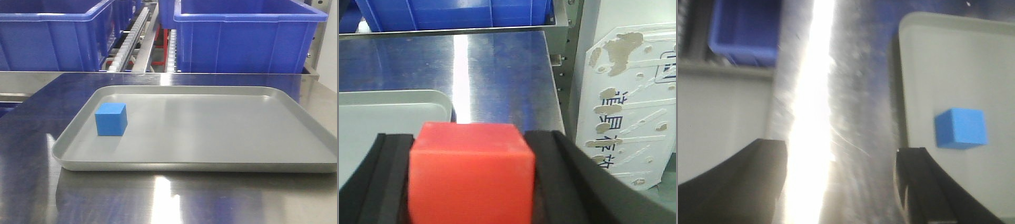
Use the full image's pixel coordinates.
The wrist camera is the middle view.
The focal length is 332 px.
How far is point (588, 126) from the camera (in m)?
0.992
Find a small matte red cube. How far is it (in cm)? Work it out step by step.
Location: (469, 167)
Opposite edges: (409, 179), (534, 179)
Size in pixels = 534 − 409 = 125 px
Real size ≈ 3.3 cm
Depth = focal length × real size ÷ size in pixels = 332 × 3.3 ÷ 125 = 8.8 cm
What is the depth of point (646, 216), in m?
0.067
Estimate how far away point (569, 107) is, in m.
0.991
